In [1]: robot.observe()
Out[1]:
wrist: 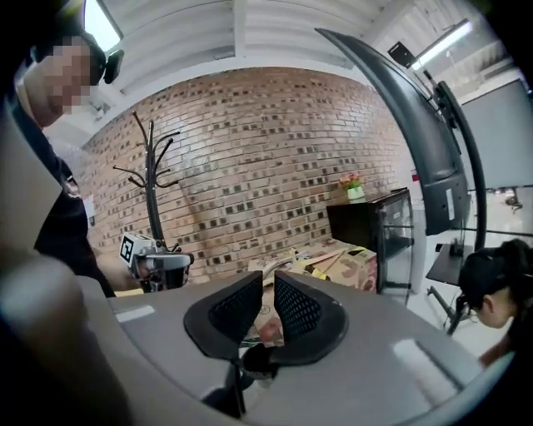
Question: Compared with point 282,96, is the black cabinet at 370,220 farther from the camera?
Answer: No

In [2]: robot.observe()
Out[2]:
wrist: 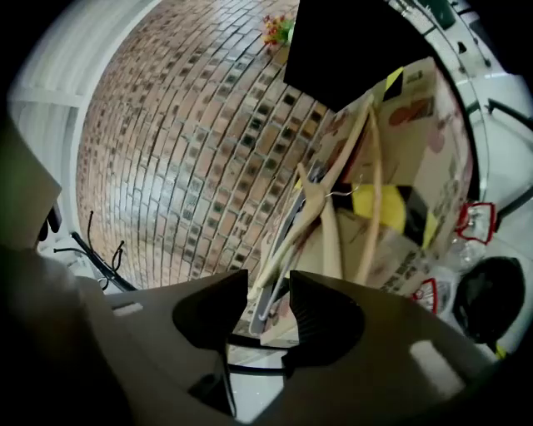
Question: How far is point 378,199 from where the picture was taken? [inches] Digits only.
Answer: 5.2

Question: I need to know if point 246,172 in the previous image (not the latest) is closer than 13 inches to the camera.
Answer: No

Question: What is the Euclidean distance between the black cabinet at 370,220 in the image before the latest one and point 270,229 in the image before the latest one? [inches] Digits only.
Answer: 22.0

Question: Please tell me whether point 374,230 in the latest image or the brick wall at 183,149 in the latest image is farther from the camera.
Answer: brick wall at 183,149 in the latest image

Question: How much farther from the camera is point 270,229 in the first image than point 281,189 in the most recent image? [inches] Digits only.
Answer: 12.6

